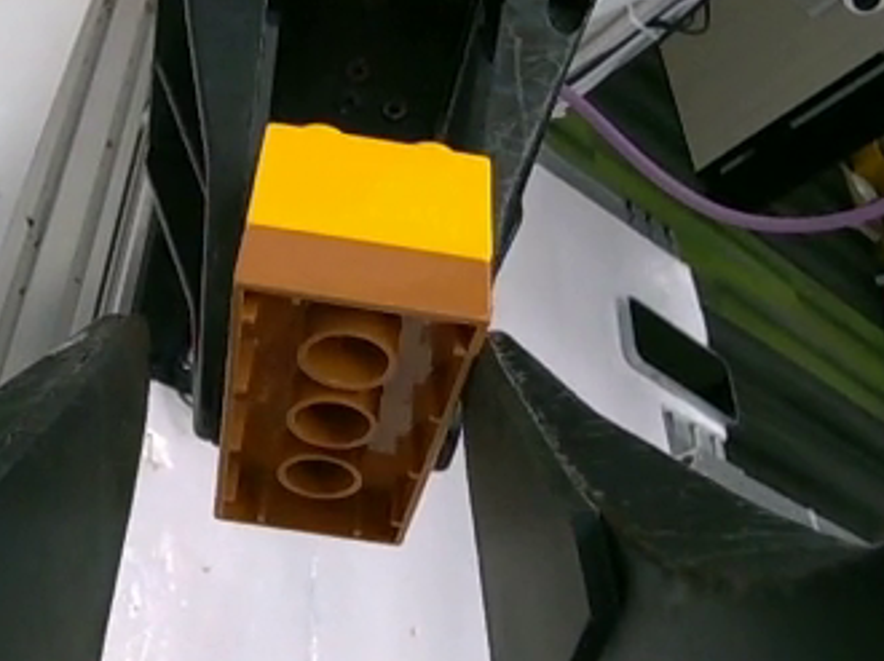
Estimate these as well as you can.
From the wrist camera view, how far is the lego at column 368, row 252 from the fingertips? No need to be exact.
2 centimetres
